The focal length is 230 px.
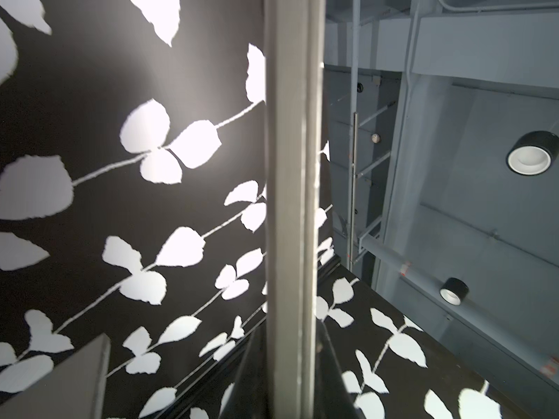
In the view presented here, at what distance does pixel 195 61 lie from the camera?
0.37 metres

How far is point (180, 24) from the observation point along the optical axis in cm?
34.1

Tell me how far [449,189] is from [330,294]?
2032 millimetres

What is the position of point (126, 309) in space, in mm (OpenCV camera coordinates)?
(-314, 192, 491)

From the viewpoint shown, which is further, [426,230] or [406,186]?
[426,230]

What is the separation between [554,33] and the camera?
1068 mm

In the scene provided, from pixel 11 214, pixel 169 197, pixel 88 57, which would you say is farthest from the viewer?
pixel 169 197

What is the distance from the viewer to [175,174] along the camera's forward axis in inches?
17.02

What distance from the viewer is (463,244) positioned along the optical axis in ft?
7.83

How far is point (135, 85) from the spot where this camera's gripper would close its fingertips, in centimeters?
38.9

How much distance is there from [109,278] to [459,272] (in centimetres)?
315.5

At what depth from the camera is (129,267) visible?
1.490ft

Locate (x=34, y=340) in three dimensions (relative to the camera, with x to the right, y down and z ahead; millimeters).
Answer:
(-421, 211, 410)

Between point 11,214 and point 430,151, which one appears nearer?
point 11,214

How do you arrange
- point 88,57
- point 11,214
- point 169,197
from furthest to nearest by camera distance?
1. point 169,197
2. point 11,214
3. point 88,57

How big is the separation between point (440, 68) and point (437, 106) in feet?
1.46

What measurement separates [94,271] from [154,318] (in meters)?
0.18

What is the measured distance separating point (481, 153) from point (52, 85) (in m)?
2.54

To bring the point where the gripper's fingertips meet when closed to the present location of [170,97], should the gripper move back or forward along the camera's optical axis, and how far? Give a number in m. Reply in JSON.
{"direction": "forward", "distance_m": 0.277}

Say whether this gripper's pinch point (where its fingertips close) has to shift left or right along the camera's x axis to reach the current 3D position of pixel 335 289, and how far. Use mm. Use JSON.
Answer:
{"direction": "right", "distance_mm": 210}

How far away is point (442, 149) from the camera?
6.928 ft

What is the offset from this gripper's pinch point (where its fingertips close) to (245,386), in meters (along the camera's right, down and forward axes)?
(-0.009, -0.004, -0.033)

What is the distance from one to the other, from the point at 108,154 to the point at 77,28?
0.494 feet

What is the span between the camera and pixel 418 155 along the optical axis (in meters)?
1.99

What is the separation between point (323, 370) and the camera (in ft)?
0.22

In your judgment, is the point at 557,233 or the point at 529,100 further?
the point at 557,233

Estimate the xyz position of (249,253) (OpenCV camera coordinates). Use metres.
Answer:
(-0.081, 0.112, 0.648)
